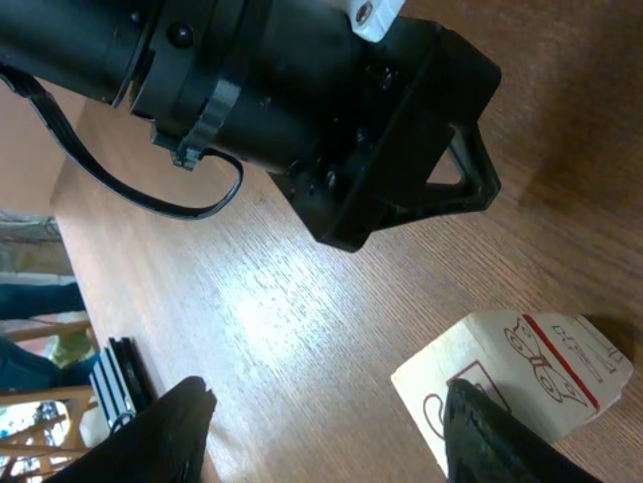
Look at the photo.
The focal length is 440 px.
Input: What is the distance between the camera and the surface at <490, 192>?
A: 13 in B: 8 in
Output: B: 8 in
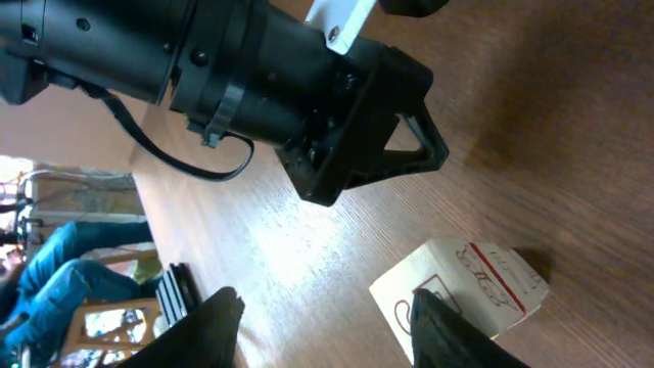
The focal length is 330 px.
Input: What is the distance between the camera and the counter at <572, 153>?
A: 4 in B: 2 in C: 7 in D: 1 in
Output: C: 7 in
